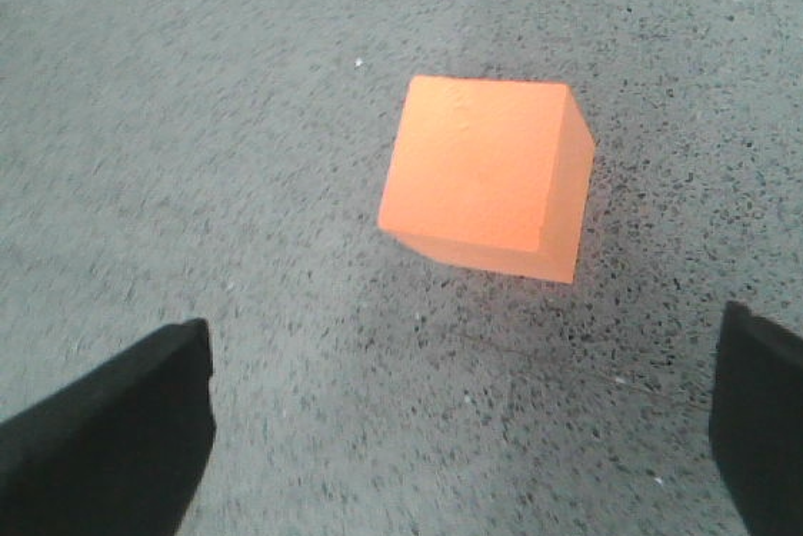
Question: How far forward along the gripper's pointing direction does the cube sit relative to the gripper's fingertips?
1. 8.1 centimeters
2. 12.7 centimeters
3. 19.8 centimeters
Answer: 2

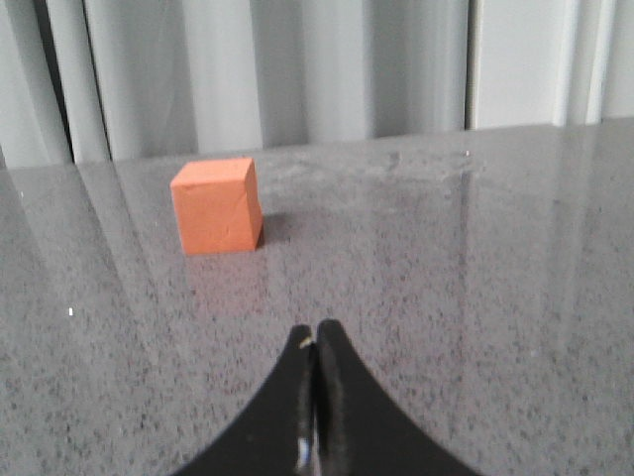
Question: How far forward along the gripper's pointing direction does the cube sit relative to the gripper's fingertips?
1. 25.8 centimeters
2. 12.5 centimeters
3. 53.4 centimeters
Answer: 1

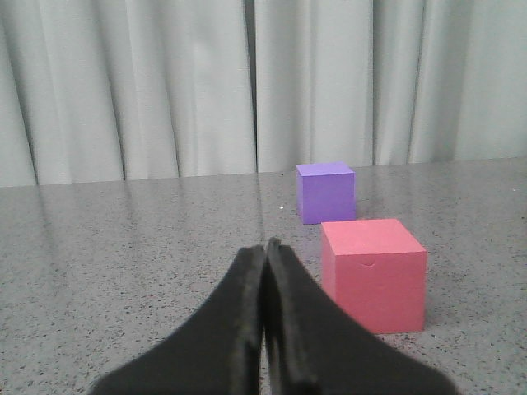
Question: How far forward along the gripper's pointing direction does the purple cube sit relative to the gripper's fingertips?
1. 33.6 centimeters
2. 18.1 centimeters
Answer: 1

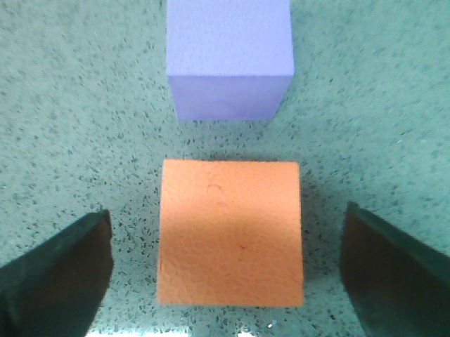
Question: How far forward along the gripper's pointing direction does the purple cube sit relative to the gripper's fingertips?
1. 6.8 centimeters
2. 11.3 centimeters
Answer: 1

